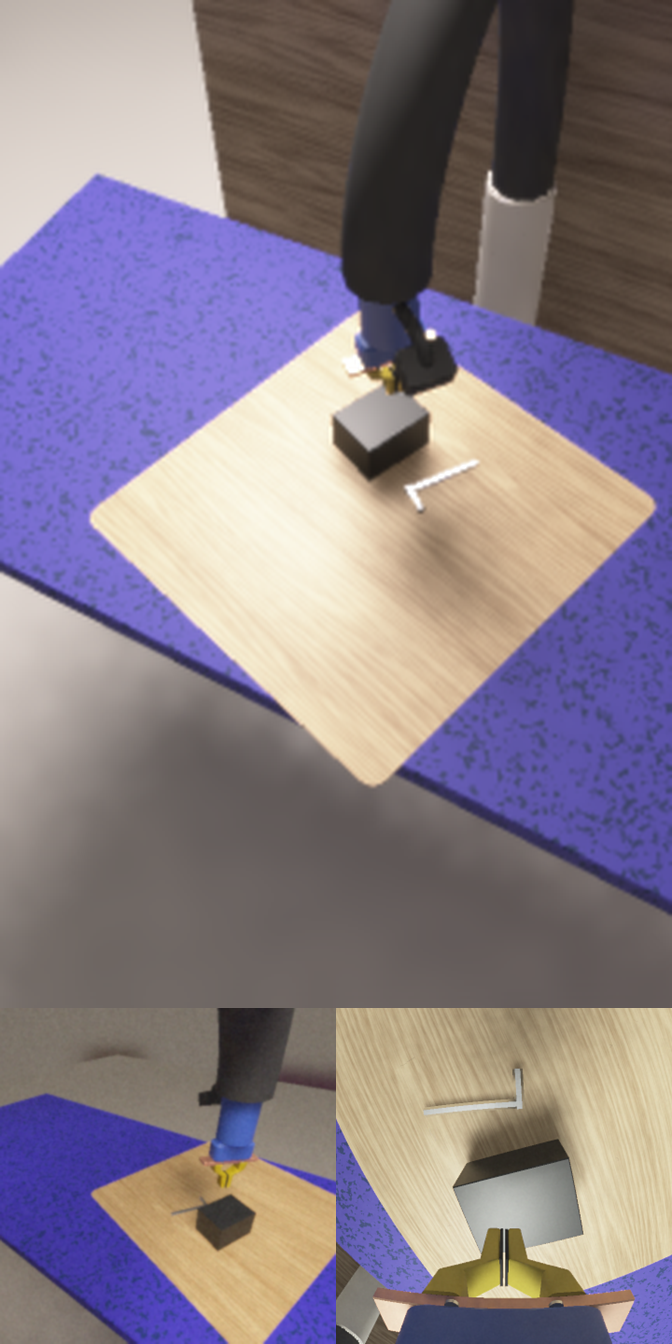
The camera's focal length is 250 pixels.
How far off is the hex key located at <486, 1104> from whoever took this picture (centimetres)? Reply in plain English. That's 19.4cm.
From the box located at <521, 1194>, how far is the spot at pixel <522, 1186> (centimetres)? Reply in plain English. Roughly 0.6cm in a straight line.
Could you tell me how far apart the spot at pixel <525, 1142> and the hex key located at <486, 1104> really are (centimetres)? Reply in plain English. Roughly 4.5cm.
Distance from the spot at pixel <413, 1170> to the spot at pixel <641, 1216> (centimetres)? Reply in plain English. Looks like 22.8cm.
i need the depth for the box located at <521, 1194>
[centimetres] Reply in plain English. 17.1cm from the camera.
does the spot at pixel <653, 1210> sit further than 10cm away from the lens Yes.
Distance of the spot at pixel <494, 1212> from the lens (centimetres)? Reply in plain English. 17.7cm or so.
